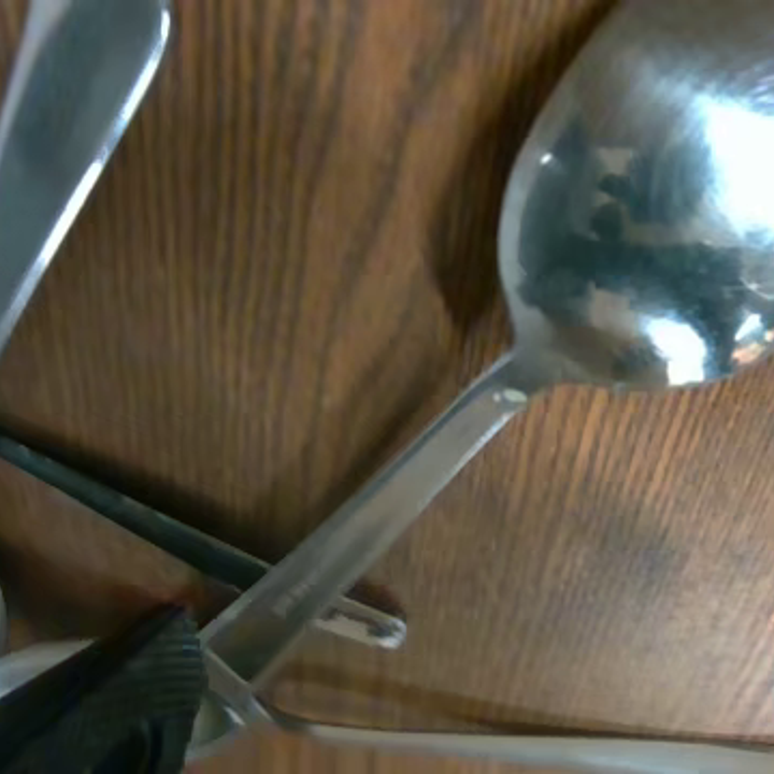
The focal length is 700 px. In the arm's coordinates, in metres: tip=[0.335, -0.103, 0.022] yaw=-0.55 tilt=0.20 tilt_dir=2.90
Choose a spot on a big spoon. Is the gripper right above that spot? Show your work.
Big spoon: at (719, 183)
Where the gripper would land: (521, 499)
Offset right in the image ~ 0.023 m
Offset up in the image ~ 0.058 m
Image right, in the arm's axes = (cos(yaw), sin(yaw)) = (cos(-0.55), sin(-0.55)) = (0.853, -0.523)
Image up, in the arm's axes = (-sin(yaw), cos(yaw)) = (0.523, 0.853)
Move = offset right * image right + offset up * image up = 0.023 * (0.853, -0.523) + 0.058 * (0.523, 0.853) = (0.050, 0.037) m
New position = tip + move = (0.335, -0.103) + (0.050, 0.037) = (0.385, -0.066) m
Length of the move = sqrt(0.050**2 + 0.037**2) = 0.062 m
Lined up (within 0.02 m)? 0.062 >= 0.02, so no
